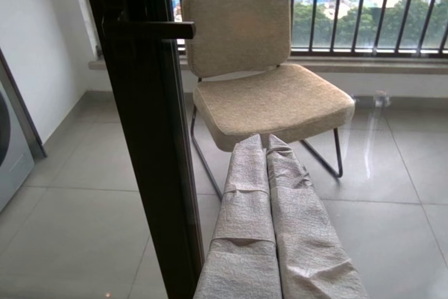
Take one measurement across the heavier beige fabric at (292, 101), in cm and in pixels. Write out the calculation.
Real size ≈ 60.8 cm
Opposite edges: (205, 121), (342, 91)
Size in the image = √((342 − 205)² + (121 − 91)²) = 140 px
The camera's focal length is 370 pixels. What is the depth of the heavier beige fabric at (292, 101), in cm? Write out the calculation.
Distance = focal length × real size ÷ size in the image = 370 × 60.8 ÷ 140 = 160.7 cm
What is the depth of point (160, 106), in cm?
55.2
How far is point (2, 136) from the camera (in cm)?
155.9
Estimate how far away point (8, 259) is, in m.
1.466
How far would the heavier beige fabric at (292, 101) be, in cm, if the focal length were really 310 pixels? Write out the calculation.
Distance = focal length × real size ÷ size in the image = 310 × 60.8 ÷ 140 = 134.6 cm
